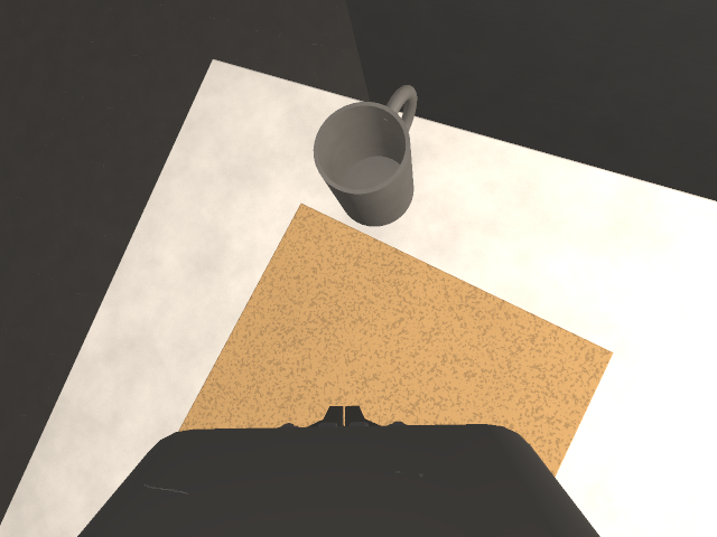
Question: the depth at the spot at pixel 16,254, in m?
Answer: Roughly 1.178 meters from the viewpoint.

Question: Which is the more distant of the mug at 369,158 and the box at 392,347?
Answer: The farther one is the mug.

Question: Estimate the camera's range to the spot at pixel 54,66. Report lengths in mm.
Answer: Roughly 1266 millimeters from the viewpoint.

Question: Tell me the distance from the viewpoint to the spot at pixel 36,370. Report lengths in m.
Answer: Roughly 1.107 meters.

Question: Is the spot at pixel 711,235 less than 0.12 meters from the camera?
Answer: No

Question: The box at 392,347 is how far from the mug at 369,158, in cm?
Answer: Close to 18.4 centimeters.

